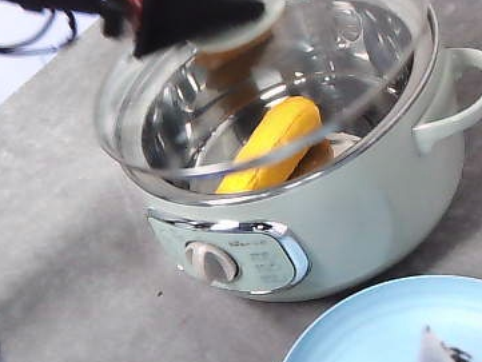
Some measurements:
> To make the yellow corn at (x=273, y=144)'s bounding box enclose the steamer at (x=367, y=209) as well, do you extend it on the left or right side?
right
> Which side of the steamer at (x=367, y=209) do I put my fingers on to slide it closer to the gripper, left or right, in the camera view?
right
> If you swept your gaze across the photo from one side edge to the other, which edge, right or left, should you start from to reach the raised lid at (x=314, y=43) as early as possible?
right
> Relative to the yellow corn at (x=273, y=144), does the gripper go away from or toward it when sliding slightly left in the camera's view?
away from
